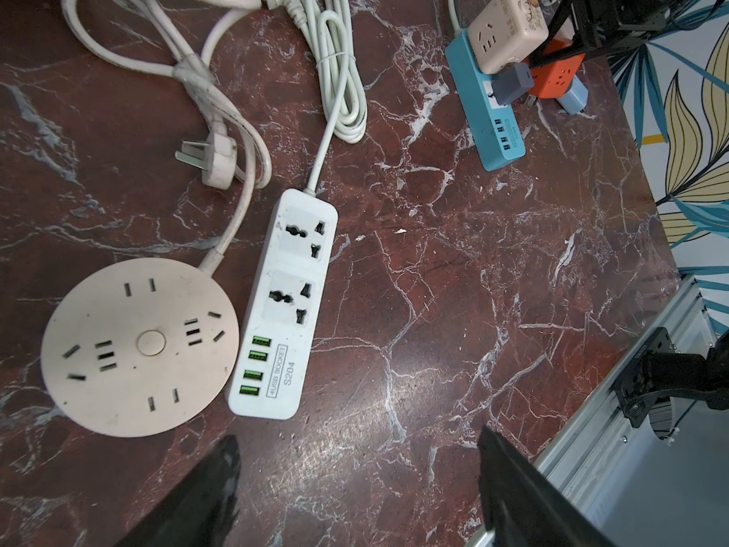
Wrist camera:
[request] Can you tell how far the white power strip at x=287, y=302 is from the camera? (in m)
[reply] 0.228 meters
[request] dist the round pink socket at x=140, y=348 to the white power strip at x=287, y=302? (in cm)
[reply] 9.3 centimeters
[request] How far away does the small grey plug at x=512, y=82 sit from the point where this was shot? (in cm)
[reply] 36.3 centimeters
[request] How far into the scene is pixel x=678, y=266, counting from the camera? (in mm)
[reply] 691 millimeters
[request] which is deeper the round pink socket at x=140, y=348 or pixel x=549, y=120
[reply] pixel x=549, y=120
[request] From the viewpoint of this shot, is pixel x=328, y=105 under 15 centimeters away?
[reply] no
